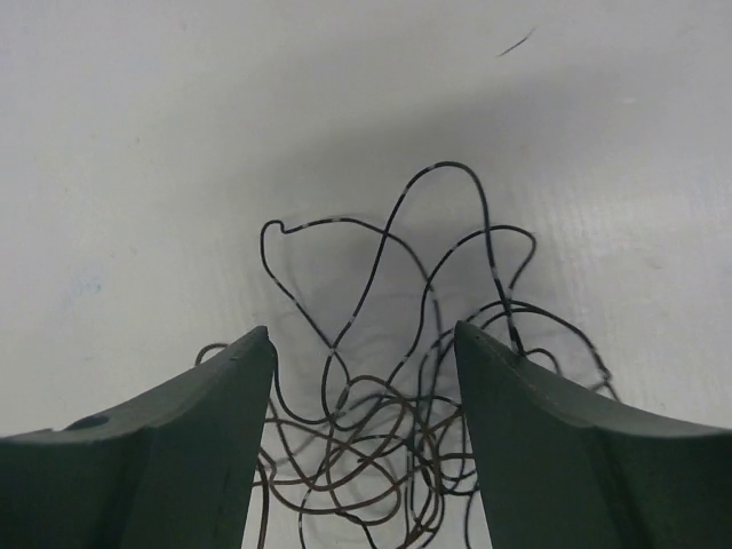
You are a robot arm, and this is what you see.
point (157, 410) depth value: 3.2 in
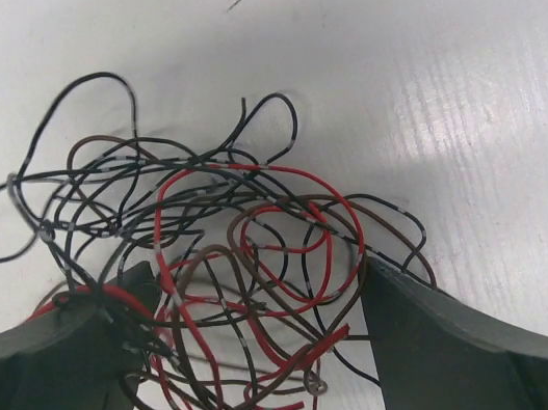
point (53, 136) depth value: 6.7 in
